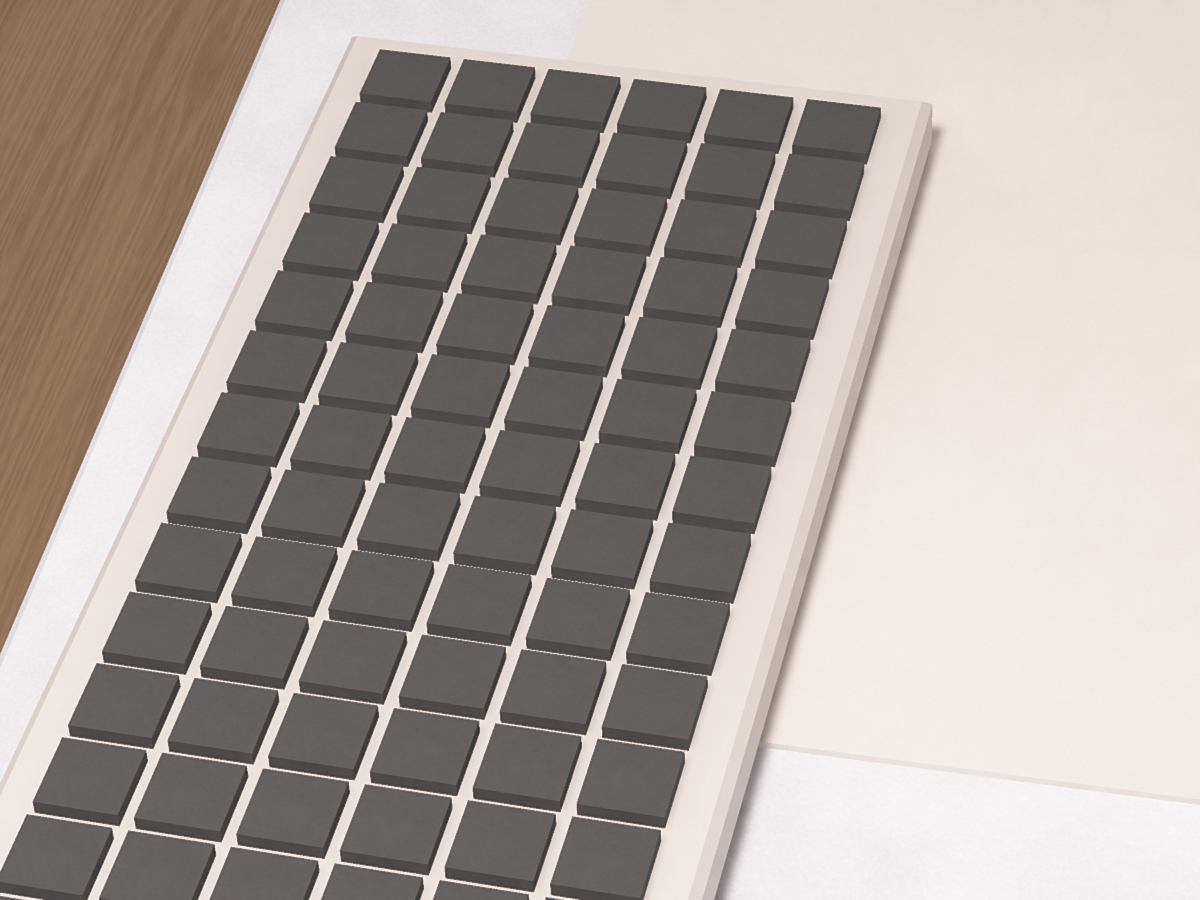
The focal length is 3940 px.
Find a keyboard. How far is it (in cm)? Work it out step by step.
Position in the image: (480, 497)
Edges: (173, 417), (800, 597)
Apparent size = sqrt((800 - 173)^2 + (597 - 417)^2) = 652 px
Physical size ≈ 13.2 cm
Depth = focal length * physical size / apparent size = 3940 * 13.2 / 652 = 79.8 cm
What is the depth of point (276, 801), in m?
0.70
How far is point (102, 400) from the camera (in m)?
1.90
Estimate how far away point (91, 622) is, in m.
0.74
